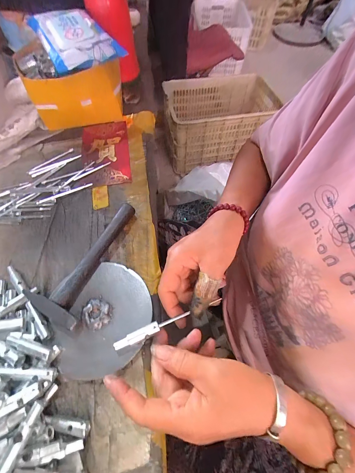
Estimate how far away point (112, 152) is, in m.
0.40
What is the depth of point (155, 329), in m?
0.24
